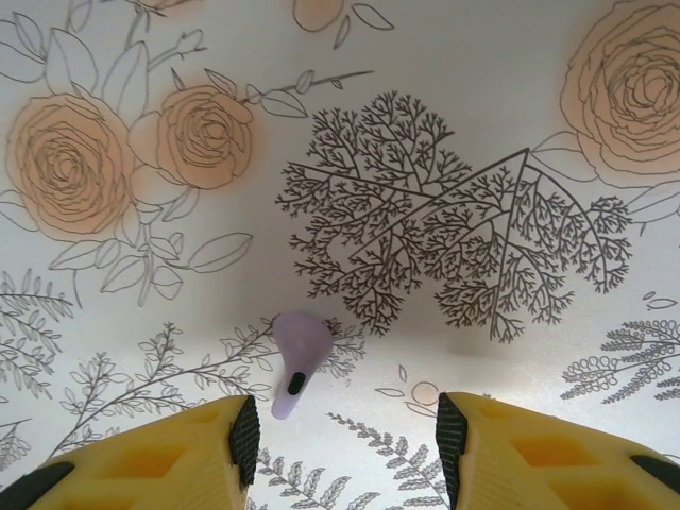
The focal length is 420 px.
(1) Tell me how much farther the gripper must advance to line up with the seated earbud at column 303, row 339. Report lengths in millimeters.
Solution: 22mm.
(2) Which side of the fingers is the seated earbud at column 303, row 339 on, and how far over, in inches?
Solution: 0.5in left.
